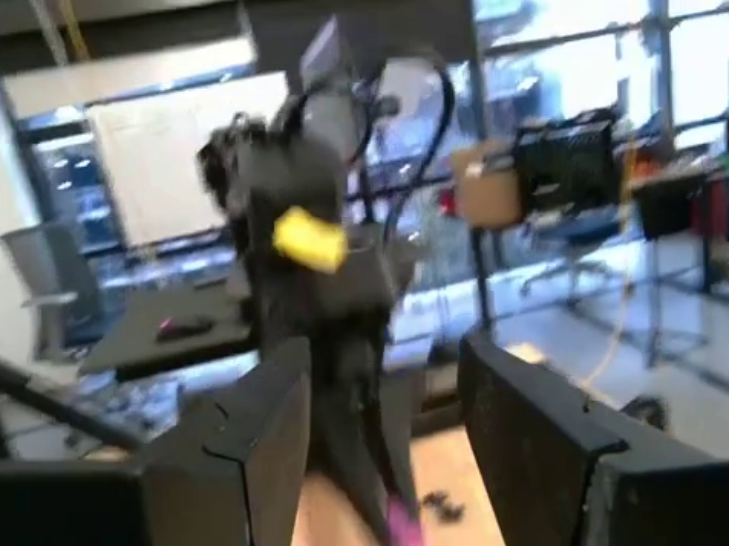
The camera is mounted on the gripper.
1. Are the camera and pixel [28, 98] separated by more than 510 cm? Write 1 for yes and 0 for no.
0
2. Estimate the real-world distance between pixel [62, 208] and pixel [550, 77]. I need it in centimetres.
I'd say 354 cm.
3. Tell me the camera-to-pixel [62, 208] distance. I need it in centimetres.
324 cm from the camera.
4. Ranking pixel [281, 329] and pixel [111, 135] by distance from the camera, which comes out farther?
My answer is pixel [111, 135].
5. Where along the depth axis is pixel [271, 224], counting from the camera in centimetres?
28 cm or so.
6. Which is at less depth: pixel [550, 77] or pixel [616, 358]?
Pixel [616, 358] is nearer the lens.
